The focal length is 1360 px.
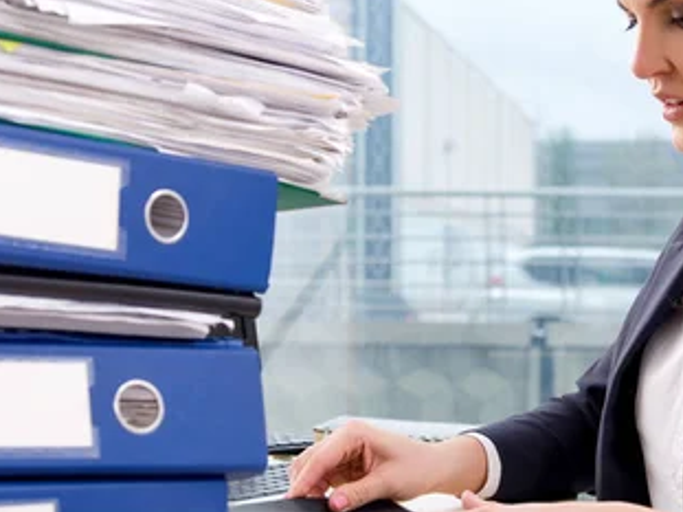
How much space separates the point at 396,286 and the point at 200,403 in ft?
7.56

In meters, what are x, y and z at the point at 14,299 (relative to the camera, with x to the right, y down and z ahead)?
(-0.16, 0.02, 0.70)

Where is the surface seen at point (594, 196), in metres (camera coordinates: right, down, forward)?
(0.55, -0.13, 2.91)

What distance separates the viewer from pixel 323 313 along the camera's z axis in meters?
3.12

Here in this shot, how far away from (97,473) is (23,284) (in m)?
0.11

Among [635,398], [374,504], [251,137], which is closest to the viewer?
[251,137]

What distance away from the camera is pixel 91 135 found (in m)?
0.75

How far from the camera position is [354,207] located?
3.07 meters

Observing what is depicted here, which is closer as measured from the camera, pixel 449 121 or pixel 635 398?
pixel 635 398

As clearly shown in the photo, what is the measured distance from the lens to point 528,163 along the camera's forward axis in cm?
295

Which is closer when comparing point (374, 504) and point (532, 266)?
point (374, 504)

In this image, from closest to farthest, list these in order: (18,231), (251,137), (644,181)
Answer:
(18,231) < (251,137) < (644,181)

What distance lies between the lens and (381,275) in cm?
306

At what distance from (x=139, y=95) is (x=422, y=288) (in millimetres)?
2284

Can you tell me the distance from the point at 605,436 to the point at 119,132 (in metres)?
0.84

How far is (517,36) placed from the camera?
291 cm

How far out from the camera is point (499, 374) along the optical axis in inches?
118

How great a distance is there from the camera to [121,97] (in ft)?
2.52

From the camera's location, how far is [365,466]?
1.26 m

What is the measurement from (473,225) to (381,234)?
0.21 metres

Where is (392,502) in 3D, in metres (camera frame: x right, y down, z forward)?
(0.05, 0.22, 1.22)

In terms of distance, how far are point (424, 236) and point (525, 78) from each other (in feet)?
1.37

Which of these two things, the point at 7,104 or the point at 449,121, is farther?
the point at 449,121
